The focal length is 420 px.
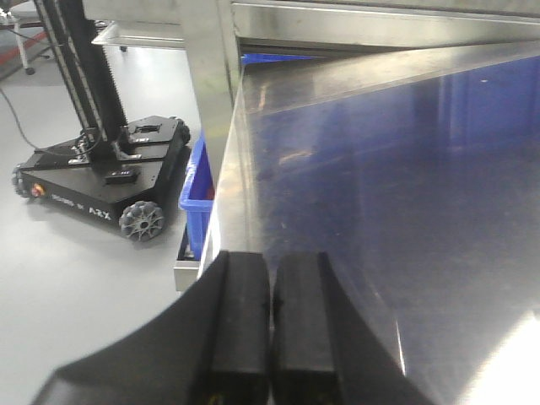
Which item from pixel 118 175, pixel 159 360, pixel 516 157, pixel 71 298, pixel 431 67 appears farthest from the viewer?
pixel 118 175

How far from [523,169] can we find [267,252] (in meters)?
0.22

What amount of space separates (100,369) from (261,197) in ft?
0.85

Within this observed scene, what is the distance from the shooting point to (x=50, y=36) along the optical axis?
48.32 inches

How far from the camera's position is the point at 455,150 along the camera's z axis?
352 mm

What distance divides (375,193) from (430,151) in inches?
3.40

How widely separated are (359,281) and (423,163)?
14.6 cm

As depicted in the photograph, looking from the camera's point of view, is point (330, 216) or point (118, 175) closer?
point (330, 216)

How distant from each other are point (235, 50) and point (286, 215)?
0.991 feet

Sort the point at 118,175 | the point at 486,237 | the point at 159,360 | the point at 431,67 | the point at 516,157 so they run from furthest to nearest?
1. the point at 118,175
2. the point at 431,67
3. the point at 516,157
4. the point at 486,237
5. the point at 159,360

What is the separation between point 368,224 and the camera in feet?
0.89

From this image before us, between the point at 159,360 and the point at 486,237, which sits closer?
the point at 159,360

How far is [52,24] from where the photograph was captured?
1.18 metres

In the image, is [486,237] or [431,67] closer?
[486,237]

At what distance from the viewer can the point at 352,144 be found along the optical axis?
1.203 feet

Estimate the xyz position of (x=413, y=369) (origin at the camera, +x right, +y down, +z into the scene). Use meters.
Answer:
(0.069, 0.084, 0.191)

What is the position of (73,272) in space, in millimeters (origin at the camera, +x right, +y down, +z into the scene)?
(-584, 279, 1319)

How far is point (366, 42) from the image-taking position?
550mm

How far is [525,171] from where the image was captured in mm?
326

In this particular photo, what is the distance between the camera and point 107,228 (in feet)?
4.86

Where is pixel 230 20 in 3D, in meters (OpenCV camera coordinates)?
(-0.035, -0.198, 0.506)

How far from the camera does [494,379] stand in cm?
18.1

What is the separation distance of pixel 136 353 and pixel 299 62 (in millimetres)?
524
